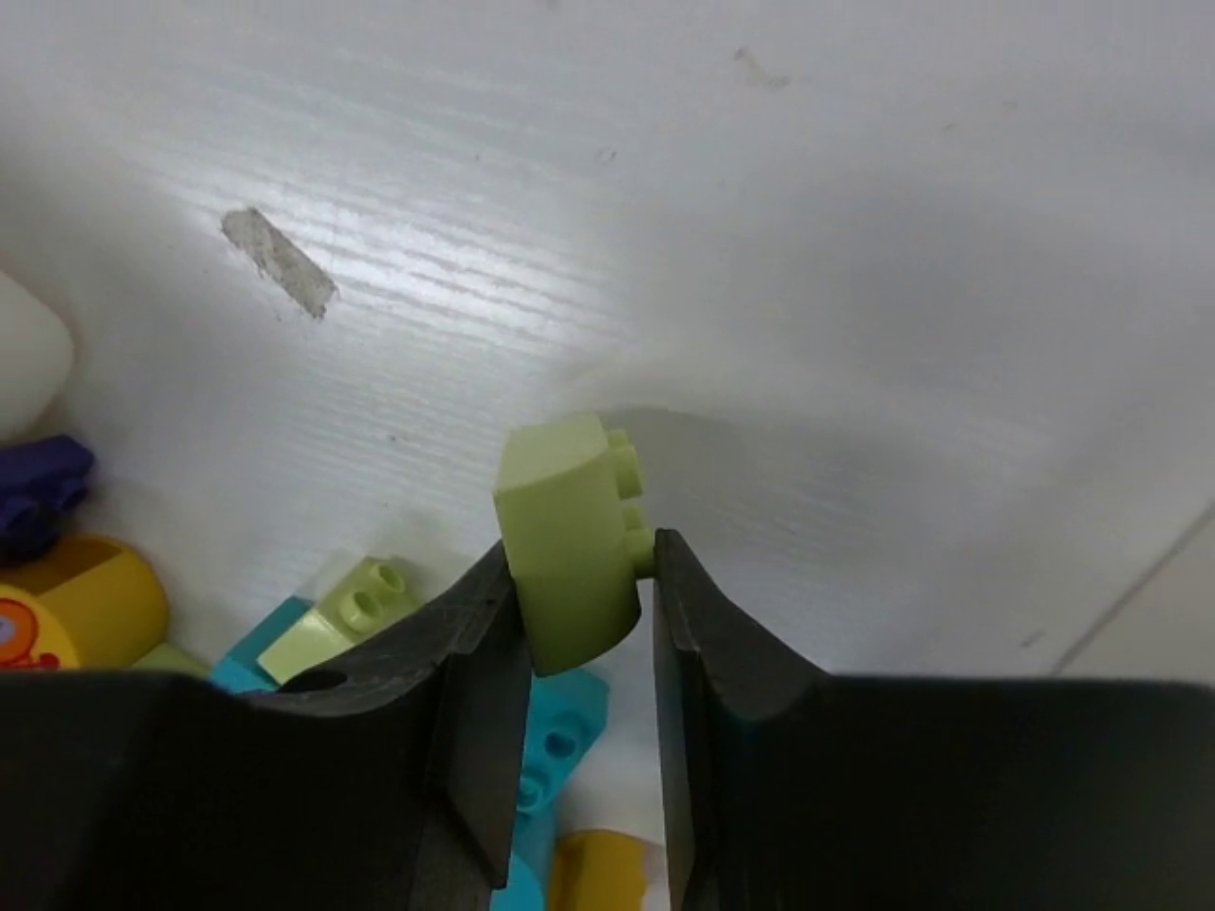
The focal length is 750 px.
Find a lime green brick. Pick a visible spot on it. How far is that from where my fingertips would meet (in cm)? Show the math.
Where the fingertips would meet: pixel (594, 546), depth ≈ 14.9 cm
Lime green brick: pixel (579, 549), depth ≈ 12.5 cm
Ahead = object depth - fingertip depth = 12.5 - 14.9 = -2.4 cm
Right of the fingertips ≈ -0.2 cm
Down from the fingertips ≈ -0.2 cm
Distance = √(ahead² + right² + down²) = √((-2.4)² + (-0.2)² + (-0.2)²) = 2.4 cm
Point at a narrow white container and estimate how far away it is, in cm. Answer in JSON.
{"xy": [35, 342], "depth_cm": 17.2}
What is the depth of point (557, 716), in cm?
17.2
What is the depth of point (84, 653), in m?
0.161
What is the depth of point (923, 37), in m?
0.158
